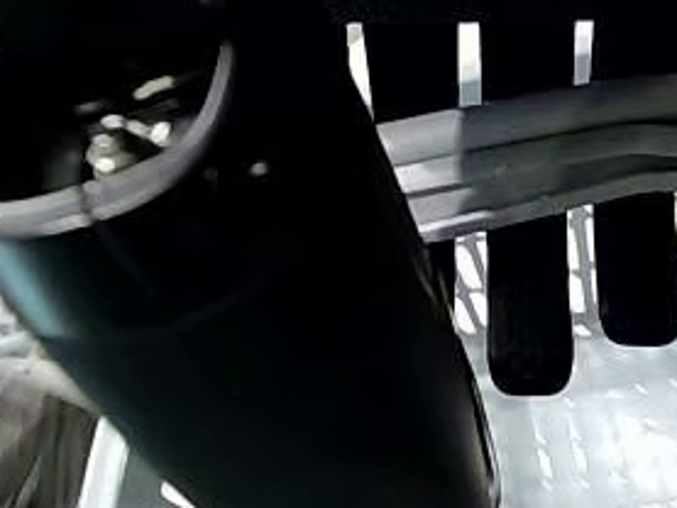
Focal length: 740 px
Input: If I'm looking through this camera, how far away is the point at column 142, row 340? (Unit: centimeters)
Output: The depth is 6.0 cm.
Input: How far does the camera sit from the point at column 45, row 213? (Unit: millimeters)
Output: The camera is 54 mm from the point at column 45, row 213.
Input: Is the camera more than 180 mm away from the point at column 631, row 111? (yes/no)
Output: no
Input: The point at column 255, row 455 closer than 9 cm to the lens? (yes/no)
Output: yes
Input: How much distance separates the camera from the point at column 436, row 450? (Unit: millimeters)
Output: 74 mm.
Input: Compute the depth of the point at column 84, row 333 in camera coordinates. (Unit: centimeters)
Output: Around 6.0 cm.
